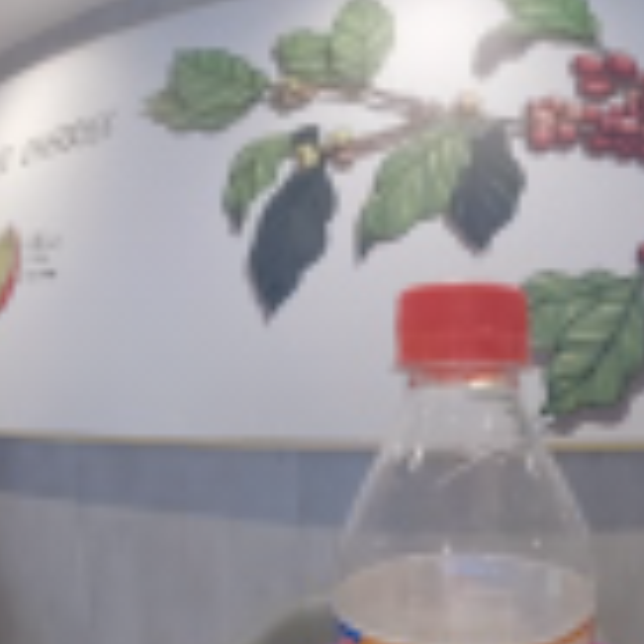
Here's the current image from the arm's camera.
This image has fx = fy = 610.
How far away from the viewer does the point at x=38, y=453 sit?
around 1.47m
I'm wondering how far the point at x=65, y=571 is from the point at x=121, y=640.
around 0.23m
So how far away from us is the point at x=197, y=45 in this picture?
around 1.56m
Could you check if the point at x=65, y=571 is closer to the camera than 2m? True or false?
true
